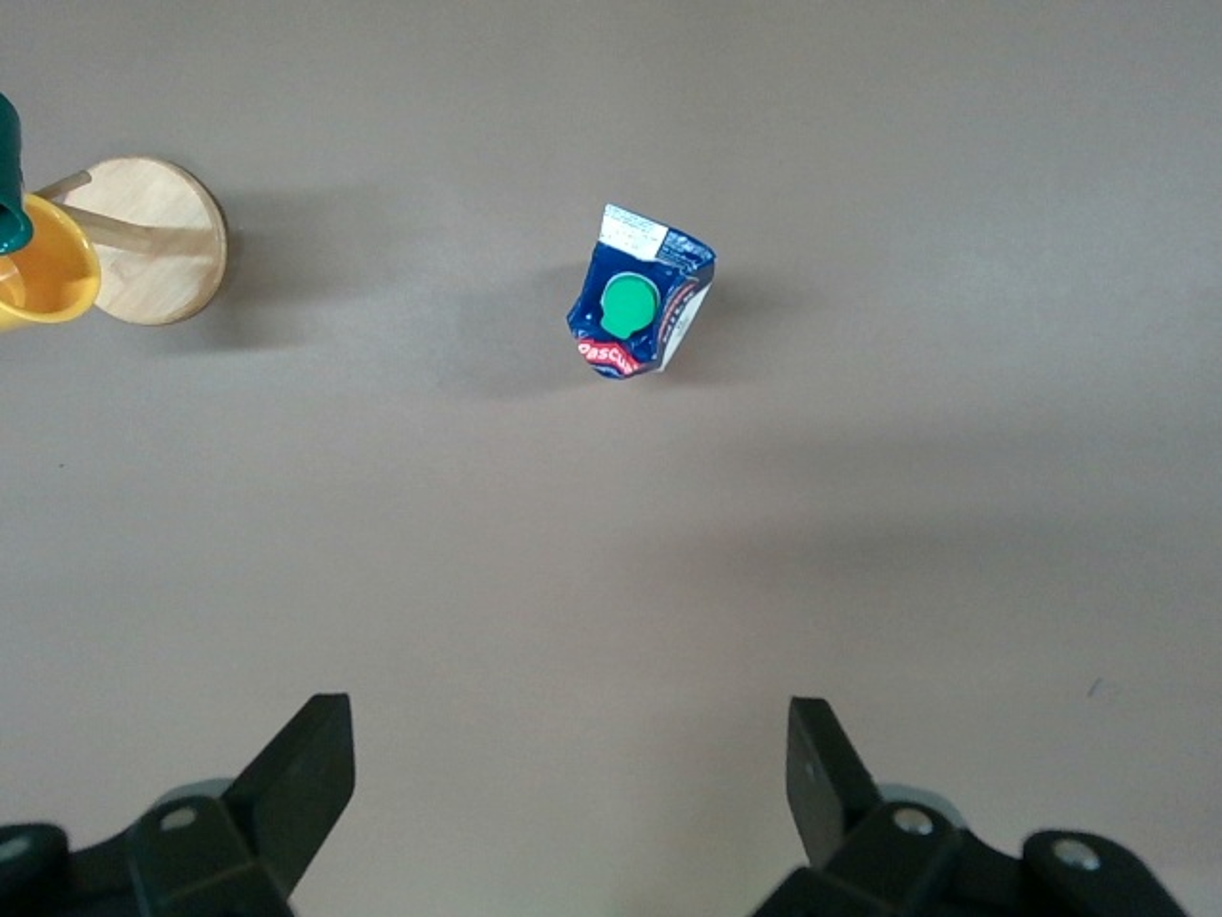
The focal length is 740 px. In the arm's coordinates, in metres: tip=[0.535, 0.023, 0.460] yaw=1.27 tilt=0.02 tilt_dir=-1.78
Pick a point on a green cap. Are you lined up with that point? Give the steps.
Green cap: at (631, 297)
Going straight down, the gripper lands at: (615, 490)
Offset right in the image ≈ 0.016 m
Offset up in the image ≈ 0.135 m
Image right, in the arm's axes = (cos(yaw), sin(yaw)) = (cos(1.27), sin(1.27)) = (0.296, 0.955)
Image up, in the arm's axes = (-sin(yaw), cos(yaw)) = (-0.955, 0.296)
Move = offset right · image right + offset up · image up = 0.016 · (0.296, 0.955) + 0.135 · (-0.955, 0.296) = (-0.124, 0.055) m
Target = tip + move = (0.535, 0.023) + (-0.124, 0.055) = (0.411, 0.078) m
Length of the move = √((-0.124)² + 0.055²) = 0.136 m
Lined up (within 0.02 m)? 0.136 ≥ 0.02, so no
